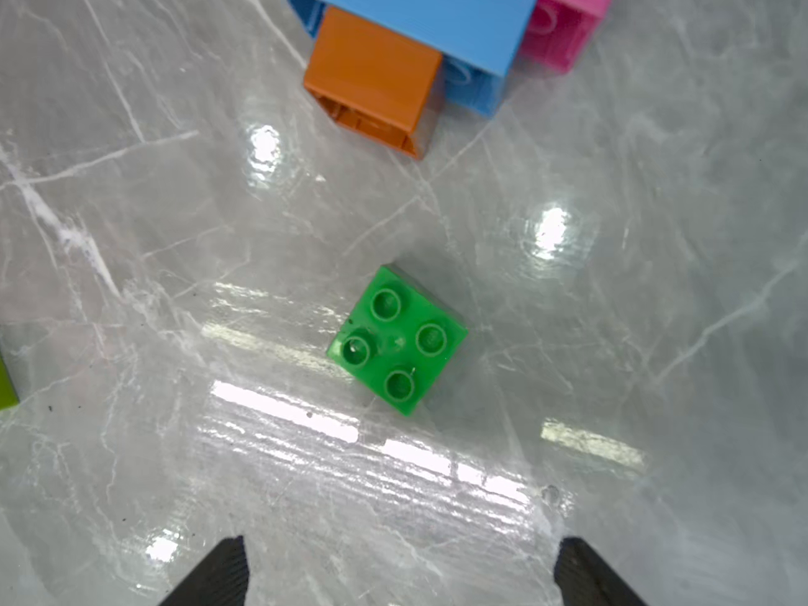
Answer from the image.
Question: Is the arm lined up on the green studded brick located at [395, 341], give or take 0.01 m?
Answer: no

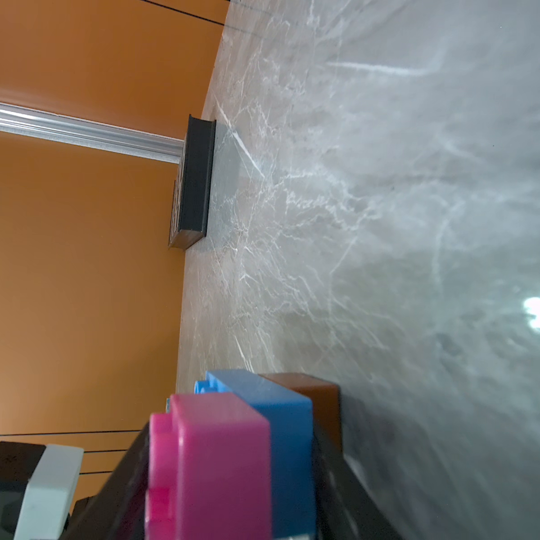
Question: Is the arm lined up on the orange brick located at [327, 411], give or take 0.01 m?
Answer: no

